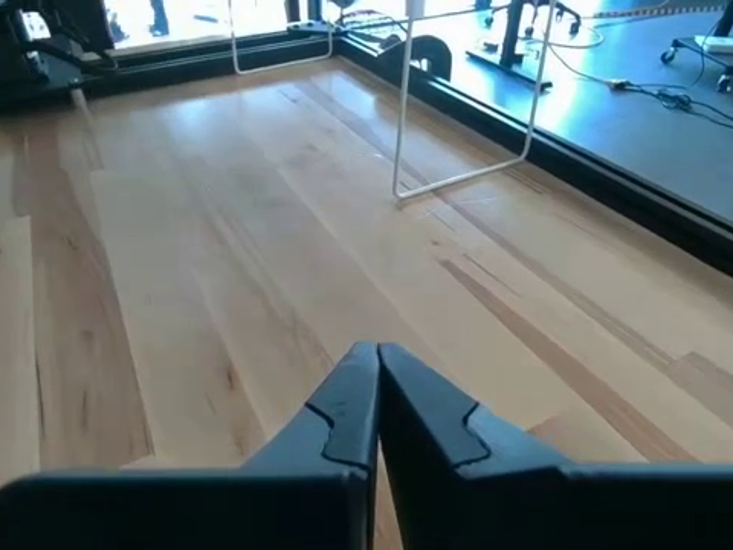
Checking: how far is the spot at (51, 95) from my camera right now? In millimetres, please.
About 481 millimetres

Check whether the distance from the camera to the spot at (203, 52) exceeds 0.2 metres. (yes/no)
Yes

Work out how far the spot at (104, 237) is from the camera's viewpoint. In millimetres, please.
About 318 millimetres

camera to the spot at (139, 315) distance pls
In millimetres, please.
About 264 millimetres

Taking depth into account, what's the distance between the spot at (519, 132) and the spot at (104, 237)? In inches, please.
About 12.8 inches

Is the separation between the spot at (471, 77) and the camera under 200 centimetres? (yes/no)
No

